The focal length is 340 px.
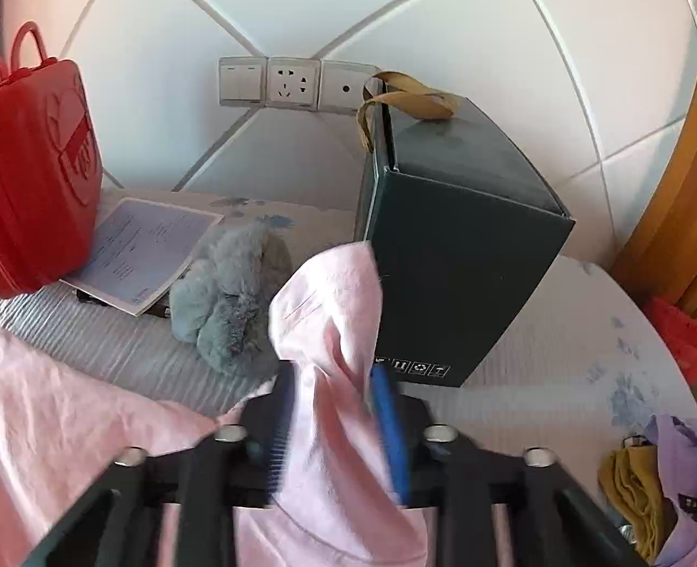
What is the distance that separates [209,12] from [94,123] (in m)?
0.35

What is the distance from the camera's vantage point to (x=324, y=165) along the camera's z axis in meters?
0.56

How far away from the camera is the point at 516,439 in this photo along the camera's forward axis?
0.24 m

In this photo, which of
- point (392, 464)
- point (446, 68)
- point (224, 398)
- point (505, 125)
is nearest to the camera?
point (392, 464)

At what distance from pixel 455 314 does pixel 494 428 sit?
0.12m

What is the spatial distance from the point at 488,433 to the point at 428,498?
0.719ft

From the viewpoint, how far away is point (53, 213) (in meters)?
0.22

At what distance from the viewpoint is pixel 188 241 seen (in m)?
0.34

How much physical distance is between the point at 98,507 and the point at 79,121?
444 millimetres

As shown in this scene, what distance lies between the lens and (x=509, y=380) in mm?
286

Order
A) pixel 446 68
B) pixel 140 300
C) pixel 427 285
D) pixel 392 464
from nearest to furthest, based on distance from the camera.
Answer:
pixel 392 464 → pixel 427 285 → pixel 140 300 → pixel 446 68

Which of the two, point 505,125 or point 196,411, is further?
point 505,125

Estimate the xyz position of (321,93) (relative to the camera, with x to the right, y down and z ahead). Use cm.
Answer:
(-4.0, -30.3, 47.2)

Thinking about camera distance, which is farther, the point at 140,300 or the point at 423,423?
the point at 140,300

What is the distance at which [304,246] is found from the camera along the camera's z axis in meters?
0.38

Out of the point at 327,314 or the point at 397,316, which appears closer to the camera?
the point at 327,314

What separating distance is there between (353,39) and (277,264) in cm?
39.8

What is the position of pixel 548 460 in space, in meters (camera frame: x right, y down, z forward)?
(0.050, 0.044, 0.064)

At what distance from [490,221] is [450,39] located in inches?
16.86

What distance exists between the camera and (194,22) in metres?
0.38

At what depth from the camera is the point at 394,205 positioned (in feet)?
0.55

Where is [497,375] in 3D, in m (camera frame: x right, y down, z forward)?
(0.143, 0.088, 0.289)

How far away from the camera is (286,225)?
41.1cm
